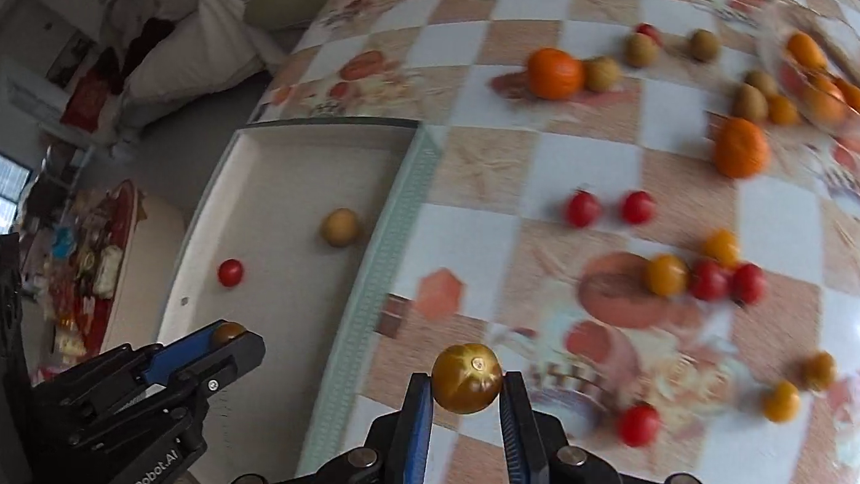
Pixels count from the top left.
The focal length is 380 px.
the yellow tomato at <467, 374> width estimate = 22 mm.
lens-to-yellow tomato at <467, 374> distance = 113 mm.
